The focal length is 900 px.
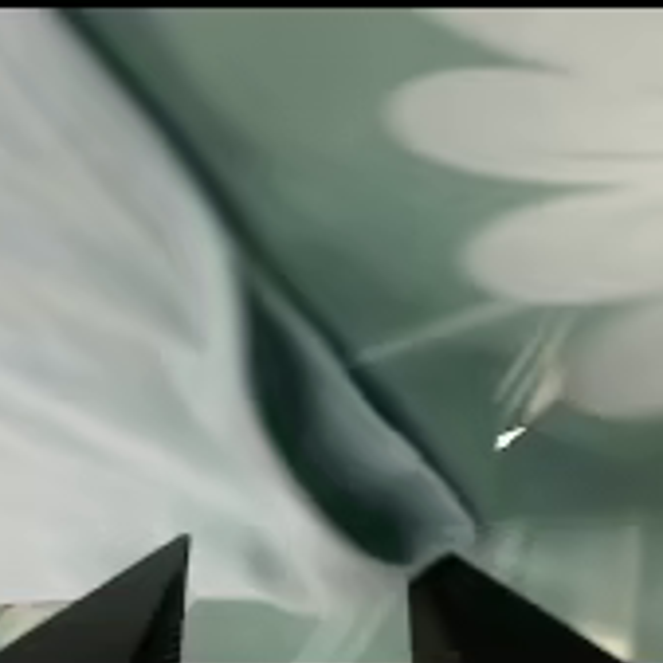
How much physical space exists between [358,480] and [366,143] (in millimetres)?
72

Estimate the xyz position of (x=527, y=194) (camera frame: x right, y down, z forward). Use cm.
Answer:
(2.5, -1.8, 11.9)

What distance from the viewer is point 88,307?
0.624 ft

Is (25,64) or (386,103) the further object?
(25,64)

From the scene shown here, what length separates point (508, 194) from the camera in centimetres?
12.1

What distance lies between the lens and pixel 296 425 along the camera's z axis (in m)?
0.174

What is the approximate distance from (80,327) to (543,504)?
0.347 ft

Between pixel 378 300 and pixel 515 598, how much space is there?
5.9 cm

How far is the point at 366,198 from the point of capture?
13.3 centimetres

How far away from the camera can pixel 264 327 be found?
162 mm

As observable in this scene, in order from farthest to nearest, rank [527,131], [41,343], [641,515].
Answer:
[41,343] → [641,515] → [527,131]

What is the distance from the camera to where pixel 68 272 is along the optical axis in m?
0.186

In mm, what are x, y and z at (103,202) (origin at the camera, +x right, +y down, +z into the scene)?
(-42, -24, 167)

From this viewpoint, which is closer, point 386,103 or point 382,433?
point 386,103

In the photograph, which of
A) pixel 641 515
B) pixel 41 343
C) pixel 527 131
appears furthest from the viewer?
pixel 41 343

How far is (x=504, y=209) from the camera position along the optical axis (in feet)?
0.402

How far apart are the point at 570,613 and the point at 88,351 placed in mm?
116

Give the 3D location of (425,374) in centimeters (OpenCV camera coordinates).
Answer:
(1.5, 0.7, 14.8)

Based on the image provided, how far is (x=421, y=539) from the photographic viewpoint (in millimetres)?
176

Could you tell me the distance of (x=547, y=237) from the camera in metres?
0.121

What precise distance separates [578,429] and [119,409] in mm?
113

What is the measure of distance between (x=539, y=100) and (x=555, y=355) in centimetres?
3.8
